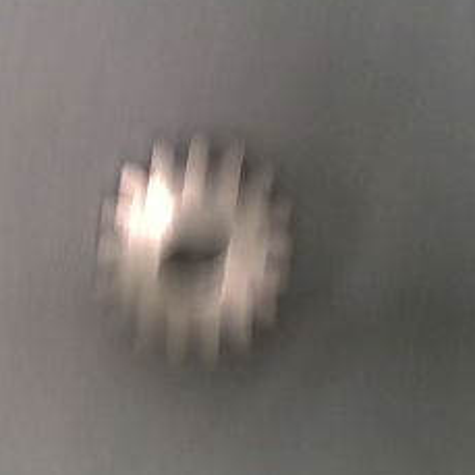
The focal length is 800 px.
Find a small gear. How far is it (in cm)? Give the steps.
Position in the image: (196, 233)
Edges: (182, 356), (206, 142)
Span in the image = √((206 − 182)² + (356 − 142)²) = 215 px
True span ≈ 5.9 cm
Depth = focal length × true span / span in the image = 800 × 5.9 / 215 = 22.0 cm
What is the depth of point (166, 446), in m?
0.22
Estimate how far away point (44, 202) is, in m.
0.20
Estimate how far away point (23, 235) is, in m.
0.21
